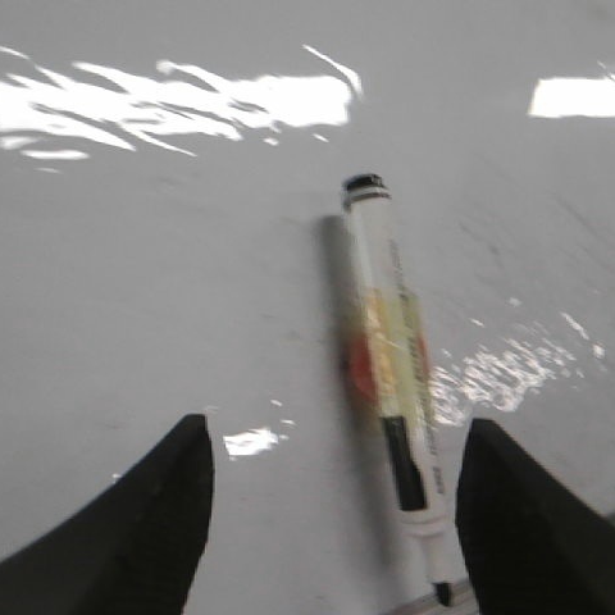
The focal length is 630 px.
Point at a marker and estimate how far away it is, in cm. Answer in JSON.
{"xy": [399, 364], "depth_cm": 19.8}
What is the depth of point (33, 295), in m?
0.183
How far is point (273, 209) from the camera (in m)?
0.217
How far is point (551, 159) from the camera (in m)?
0.273
